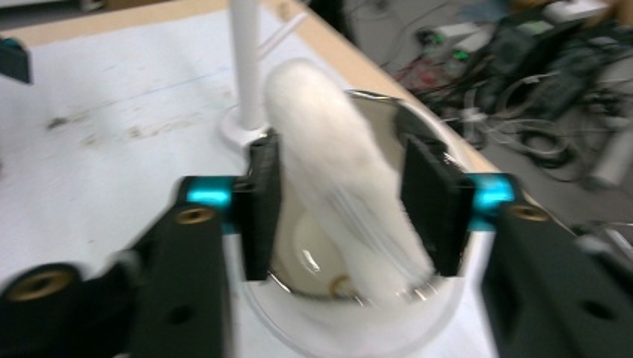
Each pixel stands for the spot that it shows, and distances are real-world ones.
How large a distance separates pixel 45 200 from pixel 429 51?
5.337ft

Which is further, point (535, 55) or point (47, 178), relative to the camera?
point (535, 55)

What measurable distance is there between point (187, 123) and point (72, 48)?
0.190 m

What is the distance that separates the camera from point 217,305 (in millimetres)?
49

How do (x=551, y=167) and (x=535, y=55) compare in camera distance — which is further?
(x=551, y=167)

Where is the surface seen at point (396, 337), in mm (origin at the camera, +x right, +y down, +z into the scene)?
(50, 100, 203)

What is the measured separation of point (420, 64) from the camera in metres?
1.570

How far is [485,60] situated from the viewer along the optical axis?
4.240ft

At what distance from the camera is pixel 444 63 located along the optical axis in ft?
5.051

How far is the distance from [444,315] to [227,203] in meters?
0.190

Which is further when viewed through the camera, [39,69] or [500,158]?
[500,158]

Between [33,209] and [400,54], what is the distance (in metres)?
1.673

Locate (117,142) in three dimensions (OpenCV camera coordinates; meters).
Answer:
(-0.180, -0.033, 0.292)

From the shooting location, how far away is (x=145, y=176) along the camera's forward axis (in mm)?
273

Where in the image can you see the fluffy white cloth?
(336, 185)

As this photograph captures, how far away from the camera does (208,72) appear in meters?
0.365

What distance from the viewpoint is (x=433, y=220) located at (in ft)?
0.307

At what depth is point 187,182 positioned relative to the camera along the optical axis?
8.9 centimetres
